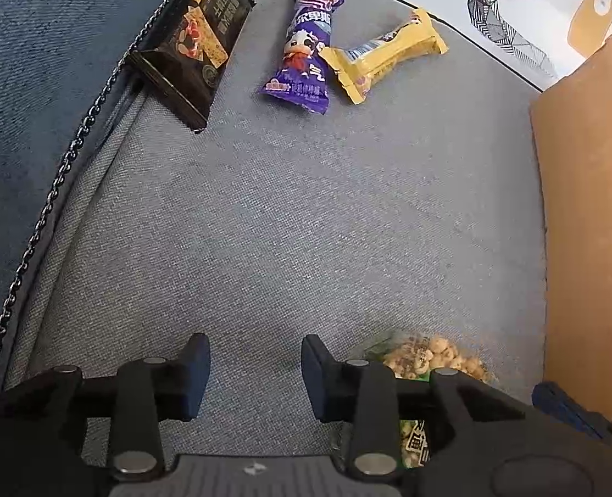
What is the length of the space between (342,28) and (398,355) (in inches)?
8.82

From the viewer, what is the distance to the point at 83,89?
130mm

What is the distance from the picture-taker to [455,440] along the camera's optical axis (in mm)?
65

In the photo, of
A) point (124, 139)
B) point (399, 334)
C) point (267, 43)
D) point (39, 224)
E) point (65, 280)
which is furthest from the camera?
point (267, 43)

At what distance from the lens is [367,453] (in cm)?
6.5

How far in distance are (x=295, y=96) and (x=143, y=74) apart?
0.270ft

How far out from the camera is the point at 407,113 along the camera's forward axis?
0.25 meters

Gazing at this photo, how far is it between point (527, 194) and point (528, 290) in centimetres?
7.6

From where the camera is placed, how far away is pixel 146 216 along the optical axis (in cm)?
17.4

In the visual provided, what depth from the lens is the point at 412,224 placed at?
22.5cm

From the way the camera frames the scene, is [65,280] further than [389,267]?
No

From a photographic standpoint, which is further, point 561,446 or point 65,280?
point 65,280

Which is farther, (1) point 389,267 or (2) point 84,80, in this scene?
(1) point 389,267

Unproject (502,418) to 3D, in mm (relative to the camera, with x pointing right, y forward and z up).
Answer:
(43, 74, -36)

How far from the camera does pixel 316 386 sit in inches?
4.32

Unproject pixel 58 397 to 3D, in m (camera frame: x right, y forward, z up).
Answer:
(-0.051, 0.071, -0.032)

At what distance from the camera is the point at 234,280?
181 millimetres

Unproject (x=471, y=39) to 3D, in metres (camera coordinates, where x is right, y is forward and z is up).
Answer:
(0.158, 0.321, 0.191)

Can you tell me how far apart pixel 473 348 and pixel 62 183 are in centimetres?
22.1

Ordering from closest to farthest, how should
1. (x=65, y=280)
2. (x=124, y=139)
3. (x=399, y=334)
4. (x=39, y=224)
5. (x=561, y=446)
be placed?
1. (x=561, y=446)
2. (x=39, y=224)
3. (x=65, y=280)
4. (x=124, y=139)
5. (x=399, y=334)

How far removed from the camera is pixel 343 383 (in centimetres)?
10.2

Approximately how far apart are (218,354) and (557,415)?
6.10 inches

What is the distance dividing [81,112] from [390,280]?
16.5cm
